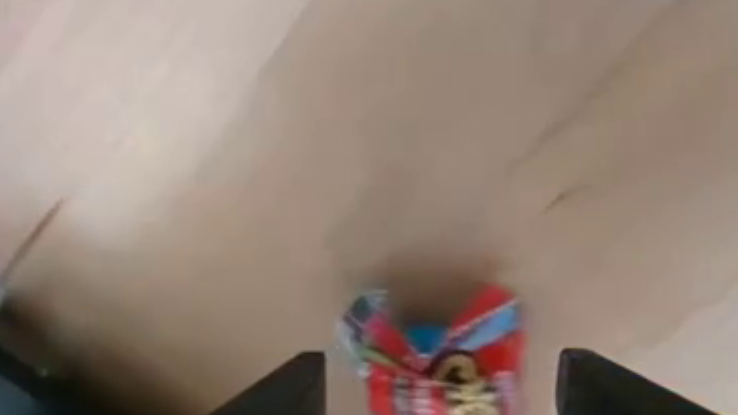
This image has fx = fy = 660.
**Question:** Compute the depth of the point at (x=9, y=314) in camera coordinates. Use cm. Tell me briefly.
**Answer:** Measured from the camera, the point at (x=9, y=314) is 15.2 cm away.

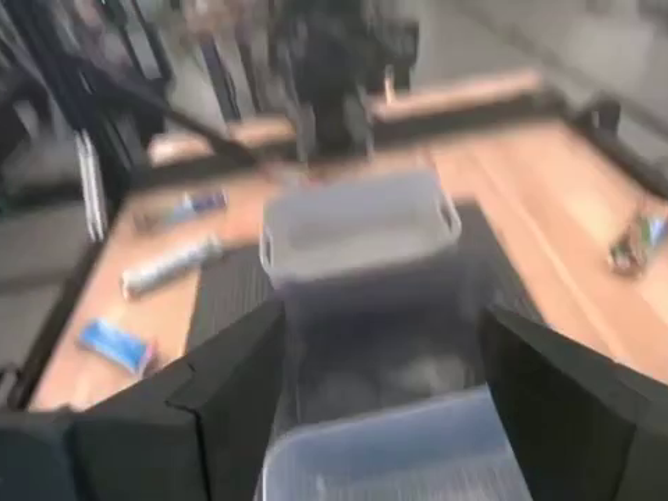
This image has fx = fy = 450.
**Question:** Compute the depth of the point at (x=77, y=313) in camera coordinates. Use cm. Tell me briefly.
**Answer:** Measured from the camera, the point at (x=77, y=313) is 54.9 cm away.

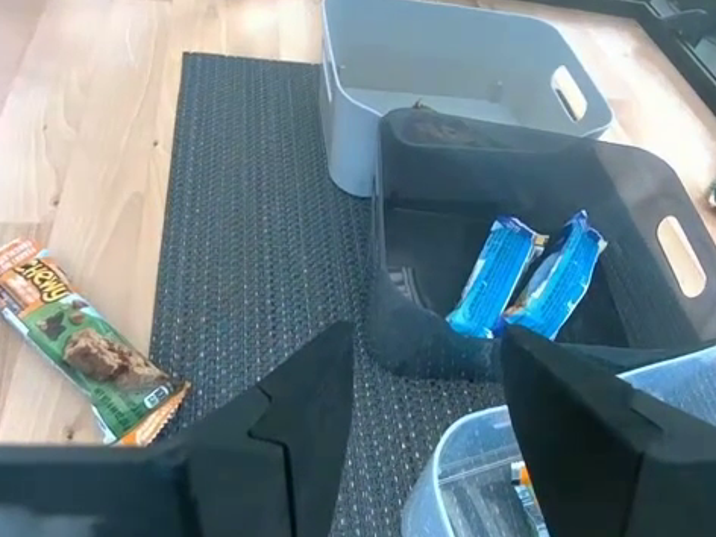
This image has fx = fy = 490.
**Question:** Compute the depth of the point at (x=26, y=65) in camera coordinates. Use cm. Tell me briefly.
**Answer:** Measured from the camera, the point at (x=26, y=65) is 37.8 cm away.

